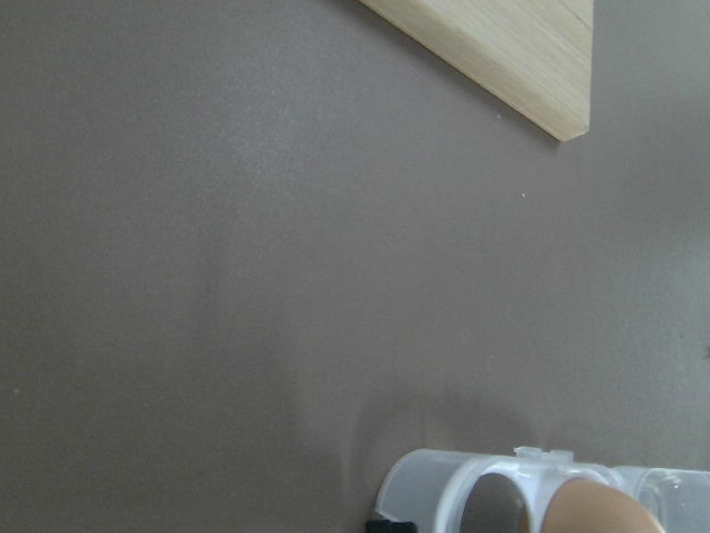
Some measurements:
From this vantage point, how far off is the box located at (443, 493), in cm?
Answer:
16.4 centimetres
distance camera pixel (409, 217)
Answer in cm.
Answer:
21.1 centimetres
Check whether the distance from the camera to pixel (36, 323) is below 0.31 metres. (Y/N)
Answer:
Y
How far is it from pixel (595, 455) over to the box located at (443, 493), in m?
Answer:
0.134 metres
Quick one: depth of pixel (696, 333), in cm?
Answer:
34.6 centimetres
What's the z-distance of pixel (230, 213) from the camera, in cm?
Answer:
16.6 centimetres
